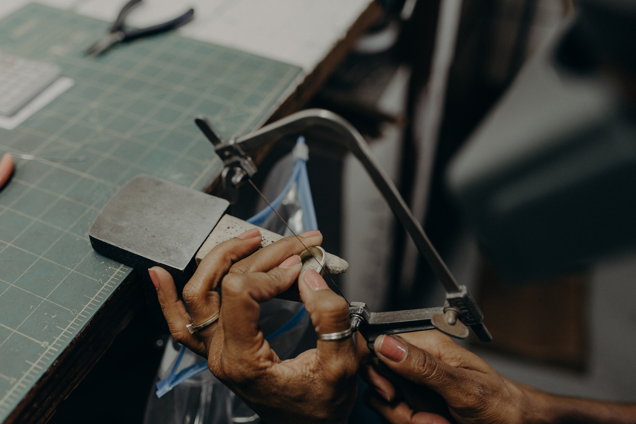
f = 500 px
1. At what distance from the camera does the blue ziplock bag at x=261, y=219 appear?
About 14.2 in
